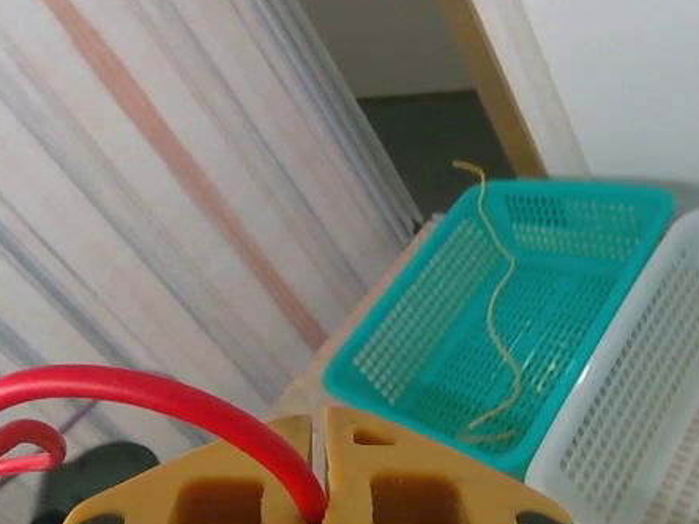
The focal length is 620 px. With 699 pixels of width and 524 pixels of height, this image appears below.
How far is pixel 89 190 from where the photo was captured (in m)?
0.736

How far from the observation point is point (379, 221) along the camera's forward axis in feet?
3.395

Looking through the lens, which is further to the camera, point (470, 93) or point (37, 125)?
point (470, 93)

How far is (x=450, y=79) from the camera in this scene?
305.9 centimetres

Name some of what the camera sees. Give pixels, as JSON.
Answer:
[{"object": "red cable", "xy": [114, 393]}]

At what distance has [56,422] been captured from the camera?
0.757 meters

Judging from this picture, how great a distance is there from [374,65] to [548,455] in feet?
10.134

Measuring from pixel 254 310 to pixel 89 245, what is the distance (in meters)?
0.261

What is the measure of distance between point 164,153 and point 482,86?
0.431m

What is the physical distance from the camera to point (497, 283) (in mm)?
820

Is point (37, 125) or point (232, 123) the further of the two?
point (232, 123)

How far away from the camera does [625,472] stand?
546 mm

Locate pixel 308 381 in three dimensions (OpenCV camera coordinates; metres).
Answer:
(-0.058, 0.163, 0.872)

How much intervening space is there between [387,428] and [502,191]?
744 mm

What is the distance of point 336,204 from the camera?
3.191 ft

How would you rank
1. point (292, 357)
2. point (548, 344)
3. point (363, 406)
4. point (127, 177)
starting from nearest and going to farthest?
point (363, 406) → point (548, 344) → point (127, 177) → point (292, 357)

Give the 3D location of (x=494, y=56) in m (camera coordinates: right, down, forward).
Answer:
(0.183, -0.261, 0.778)

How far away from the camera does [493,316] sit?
779 millimetres
